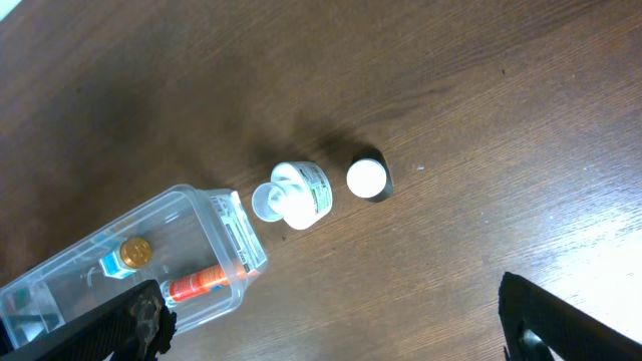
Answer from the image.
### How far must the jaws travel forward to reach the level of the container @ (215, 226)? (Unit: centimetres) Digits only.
19.5

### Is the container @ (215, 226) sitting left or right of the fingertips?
left

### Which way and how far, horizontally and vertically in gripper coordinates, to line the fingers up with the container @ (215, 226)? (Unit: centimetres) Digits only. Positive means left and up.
[10.1, -10.1]

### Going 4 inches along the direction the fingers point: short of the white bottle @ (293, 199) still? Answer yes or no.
Yes

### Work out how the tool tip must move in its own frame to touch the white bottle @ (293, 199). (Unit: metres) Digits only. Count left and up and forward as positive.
[0.022, -0.057, 0.169]

